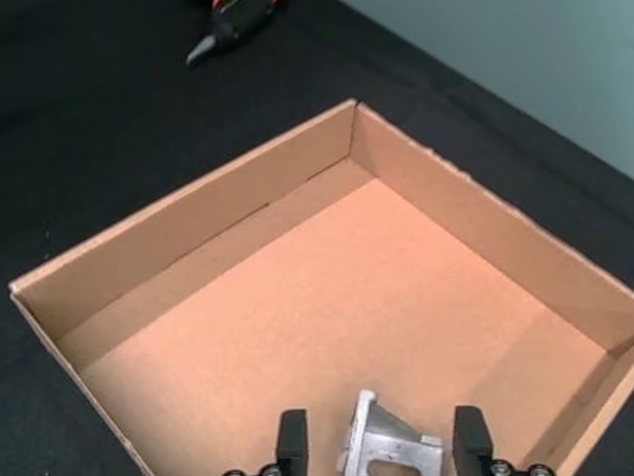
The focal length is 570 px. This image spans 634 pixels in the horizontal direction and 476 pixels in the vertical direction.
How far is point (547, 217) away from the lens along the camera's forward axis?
13.14 inches

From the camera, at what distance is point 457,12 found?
72.1cm

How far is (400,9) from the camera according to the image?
2.607 ft

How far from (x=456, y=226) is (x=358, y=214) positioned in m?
0.06

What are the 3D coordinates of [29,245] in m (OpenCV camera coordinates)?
(-0.146, 0.004, 0.292)

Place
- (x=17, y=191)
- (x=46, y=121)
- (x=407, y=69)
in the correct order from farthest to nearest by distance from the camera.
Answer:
(x=407, y=69) → (x=46, y=121) → (x=17, y=191)

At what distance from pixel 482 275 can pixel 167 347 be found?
0.539 feet

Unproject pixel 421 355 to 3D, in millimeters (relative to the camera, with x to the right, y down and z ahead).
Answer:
(50, 56, 266)

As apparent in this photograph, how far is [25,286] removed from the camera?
22.9 cm

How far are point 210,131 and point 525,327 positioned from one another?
219 mm

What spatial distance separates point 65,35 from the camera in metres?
0.41

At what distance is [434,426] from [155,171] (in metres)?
0.21

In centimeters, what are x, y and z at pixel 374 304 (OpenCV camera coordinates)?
(2.9, 3.3, 28.3)

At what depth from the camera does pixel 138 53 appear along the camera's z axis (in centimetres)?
40.6

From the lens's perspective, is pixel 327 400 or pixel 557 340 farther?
pixel 557 340

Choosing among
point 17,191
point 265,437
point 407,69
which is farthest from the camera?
point 407,69

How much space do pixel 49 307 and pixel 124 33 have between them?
0.833 ft

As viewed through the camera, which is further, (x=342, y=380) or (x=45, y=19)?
(x=45, y=19)

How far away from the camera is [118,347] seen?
0.843ft

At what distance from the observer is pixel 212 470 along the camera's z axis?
0.740 feet

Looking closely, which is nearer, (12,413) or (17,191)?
(12,413)

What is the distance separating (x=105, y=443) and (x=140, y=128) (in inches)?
7.77

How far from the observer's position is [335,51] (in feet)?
1.40
